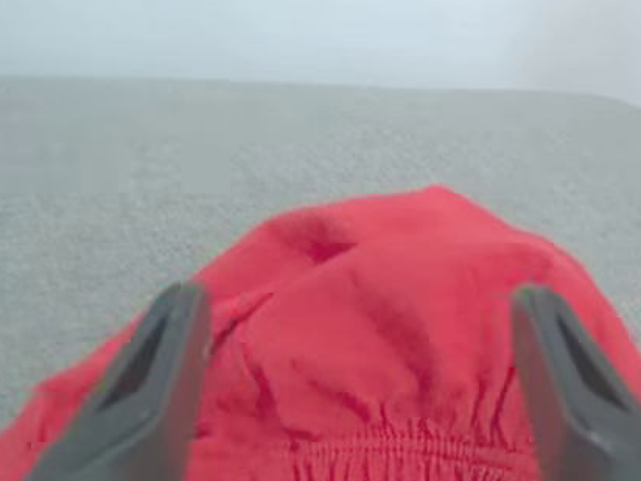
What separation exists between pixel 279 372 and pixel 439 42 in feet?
1.906

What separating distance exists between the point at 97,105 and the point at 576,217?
0.832ft

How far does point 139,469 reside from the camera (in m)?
0.080

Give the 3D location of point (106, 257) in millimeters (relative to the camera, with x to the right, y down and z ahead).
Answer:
(-74, 6, 264)

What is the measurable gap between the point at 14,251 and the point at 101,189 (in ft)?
0.165

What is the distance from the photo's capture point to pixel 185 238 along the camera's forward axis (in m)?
0.286

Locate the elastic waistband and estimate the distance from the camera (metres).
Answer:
(346, 466), 0.158 metres

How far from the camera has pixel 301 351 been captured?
0.172 meters

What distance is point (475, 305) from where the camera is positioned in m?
0.176

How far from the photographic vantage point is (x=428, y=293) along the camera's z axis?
0.575ft

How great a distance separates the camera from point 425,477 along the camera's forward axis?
156 millimetres

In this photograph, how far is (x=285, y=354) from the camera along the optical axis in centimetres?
17.2

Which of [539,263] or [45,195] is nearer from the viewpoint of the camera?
[539,263]

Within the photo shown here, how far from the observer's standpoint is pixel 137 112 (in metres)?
0.349

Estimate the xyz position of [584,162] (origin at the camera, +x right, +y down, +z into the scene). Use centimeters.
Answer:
(16.8, -4.9, 48.1)

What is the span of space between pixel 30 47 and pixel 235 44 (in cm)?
15.3
